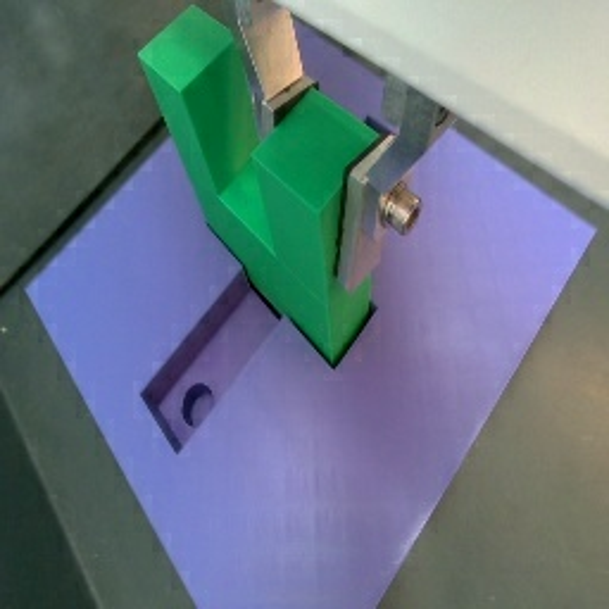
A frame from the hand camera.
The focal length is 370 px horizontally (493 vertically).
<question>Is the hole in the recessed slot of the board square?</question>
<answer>No, it's round.</answer>
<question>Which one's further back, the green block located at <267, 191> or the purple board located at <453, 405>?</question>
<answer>the purple board</answer>
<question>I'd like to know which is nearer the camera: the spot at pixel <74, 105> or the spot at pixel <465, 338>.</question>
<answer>the spot at pixel <465, 338></answer>
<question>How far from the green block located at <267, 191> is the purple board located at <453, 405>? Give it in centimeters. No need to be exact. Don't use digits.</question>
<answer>eleven centimetres</answer>
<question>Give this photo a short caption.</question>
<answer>Gripper holding a green block at a purple board</answer>
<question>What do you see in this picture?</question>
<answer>Your metal gripper fingers are holding a green U-shaped block at a cutout in a purple board, which lies on a dark grey surface.</answer>
